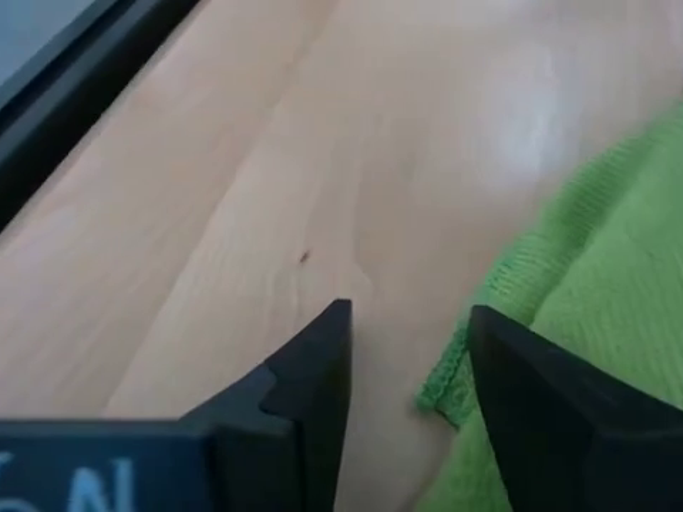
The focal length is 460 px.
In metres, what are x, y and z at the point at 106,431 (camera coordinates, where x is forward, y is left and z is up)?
(0.035, 0.018, -0.013)

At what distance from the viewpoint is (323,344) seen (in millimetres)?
83

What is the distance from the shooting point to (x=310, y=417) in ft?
0.208

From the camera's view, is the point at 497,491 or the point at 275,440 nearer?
the point at 275,440

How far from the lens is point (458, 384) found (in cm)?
9.9

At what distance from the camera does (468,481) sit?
3.50 inches

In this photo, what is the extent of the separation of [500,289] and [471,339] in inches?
0.59

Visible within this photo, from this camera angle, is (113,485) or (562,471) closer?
(113,485)

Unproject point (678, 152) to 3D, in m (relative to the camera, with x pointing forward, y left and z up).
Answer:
(0.117, -0.090, 0.028)

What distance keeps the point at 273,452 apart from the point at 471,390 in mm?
62

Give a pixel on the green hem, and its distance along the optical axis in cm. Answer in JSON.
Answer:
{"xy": [446, 387], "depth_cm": 9.9}

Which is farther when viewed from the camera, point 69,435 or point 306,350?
point 306,350

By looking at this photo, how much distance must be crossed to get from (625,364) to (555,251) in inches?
1.30

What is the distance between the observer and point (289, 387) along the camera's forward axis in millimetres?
67

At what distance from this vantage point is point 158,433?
3.5 cm

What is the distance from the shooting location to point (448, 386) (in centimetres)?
9.9

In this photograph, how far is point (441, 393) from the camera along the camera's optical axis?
9.8 centimetres

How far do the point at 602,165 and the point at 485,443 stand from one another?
0.271 ft
